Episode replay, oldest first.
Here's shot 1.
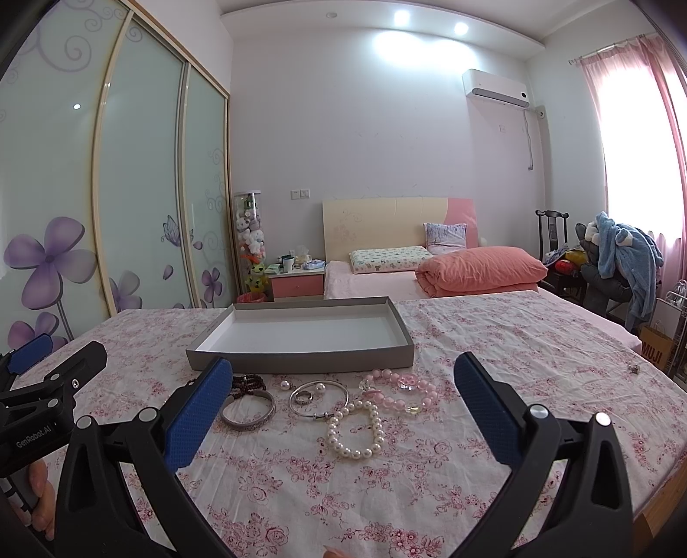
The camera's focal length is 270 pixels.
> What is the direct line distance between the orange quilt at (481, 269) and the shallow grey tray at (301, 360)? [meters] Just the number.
1.19
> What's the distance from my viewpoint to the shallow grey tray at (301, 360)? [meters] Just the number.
0.33
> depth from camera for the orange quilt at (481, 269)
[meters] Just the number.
1.23
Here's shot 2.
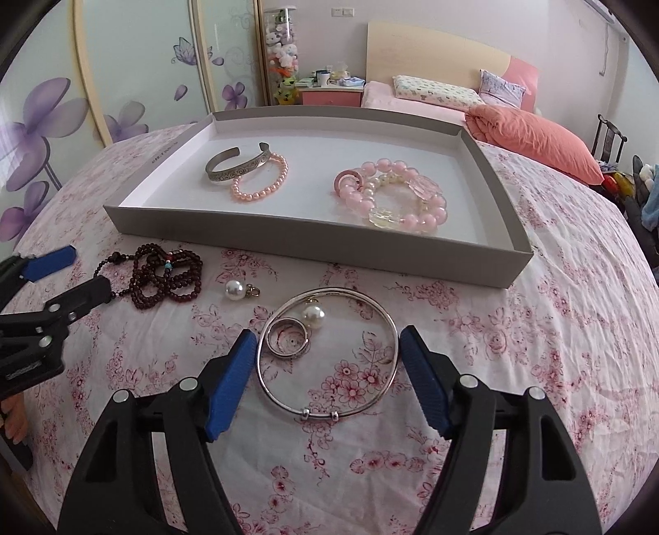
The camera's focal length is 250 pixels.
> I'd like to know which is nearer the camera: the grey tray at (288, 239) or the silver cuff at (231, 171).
grey tray
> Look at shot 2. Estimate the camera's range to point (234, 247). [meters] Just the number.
0.16
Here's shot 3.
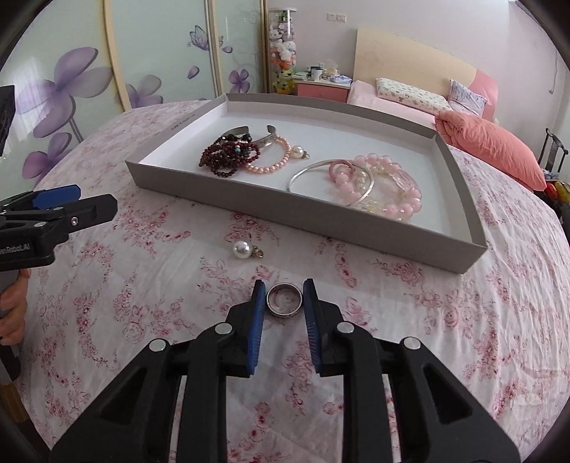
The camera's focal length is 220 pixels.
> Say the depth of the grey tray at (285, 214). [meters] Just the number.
0.15
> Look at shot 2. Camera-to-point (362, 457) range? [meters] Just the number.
0.09
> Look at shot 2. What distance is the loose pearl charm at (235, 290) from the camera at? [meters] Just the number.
0.13
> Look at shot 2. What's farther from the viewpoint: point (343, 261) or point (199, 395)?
point (343, 261)
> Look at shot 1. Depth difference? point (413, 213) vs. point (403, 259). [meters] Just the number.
0.34
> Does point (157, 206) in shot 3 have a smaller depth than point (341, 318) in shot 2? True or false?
False.
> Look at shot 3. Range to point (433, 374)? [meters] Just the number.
0.04
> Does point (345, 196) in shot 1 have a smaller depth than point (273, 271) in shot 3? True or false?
False.
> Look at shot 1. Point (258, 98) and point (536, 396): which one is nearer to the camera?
point (536, 396)
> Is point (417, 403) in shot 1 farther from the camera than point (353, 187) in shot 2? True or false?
True.
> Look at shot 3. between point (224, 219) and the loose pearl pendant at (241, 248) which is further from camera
point (224, 219)
